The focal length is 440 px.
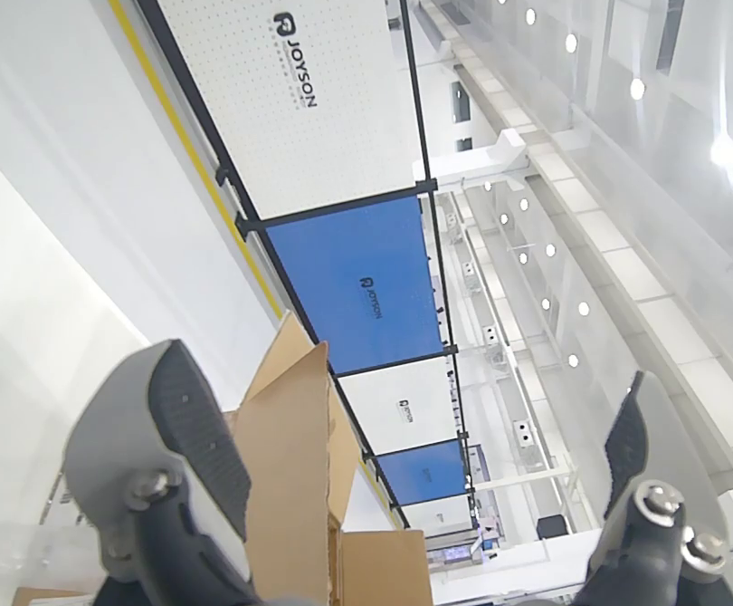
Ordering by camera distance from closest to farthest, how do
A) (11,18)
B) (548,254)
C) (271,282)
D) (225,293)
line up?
(11,18)
(225,293)
(271,282)
(548,254)

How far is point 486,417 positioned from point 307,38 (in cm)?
617.6

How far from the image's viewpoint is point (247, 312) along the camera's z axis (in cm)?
240.3

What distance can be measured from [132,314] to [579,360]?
7229 millimetres

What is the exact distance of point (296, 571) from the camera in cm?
22.2

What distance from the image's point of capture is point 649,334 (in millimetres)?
5410

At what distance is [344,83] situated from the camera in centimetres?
214.1

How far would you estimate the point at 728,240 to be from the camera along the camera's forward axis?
14.487 feet

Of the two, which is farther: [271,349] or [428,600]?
[428,600]

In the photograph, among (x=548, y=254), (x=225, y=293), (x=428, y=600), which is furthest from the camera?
(x=548, y=254)

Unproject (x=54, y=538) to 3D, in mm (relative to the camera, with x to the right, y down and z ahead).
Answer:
(-251, 187, 340)

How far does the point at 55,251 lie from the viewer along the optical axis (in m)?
0.442

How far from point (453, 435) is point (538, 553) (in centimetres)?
306.2

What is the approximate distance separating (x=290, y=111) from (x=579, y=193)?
5736 millimetres

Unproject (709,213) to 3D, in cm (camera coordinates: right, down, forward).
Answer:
(394.0, -106.4, 465.5)

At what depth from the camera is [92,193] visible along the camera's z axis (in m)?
1.464

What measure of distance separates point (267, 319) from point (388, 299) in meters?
0.807

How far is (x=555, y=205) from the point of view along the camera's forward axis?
7.148 meters

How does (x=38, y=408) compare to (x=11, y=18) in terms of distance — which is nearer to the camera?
(x=38, y=408)

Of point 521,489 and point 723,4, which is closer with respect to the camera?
point 723,4

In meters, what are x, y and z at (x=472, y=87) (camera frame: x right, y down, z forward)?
(1.971, -3.990, 8.244)

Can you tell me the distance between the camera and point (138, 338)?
1.741ft

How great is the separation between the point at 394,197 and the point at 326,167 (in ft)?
1.306
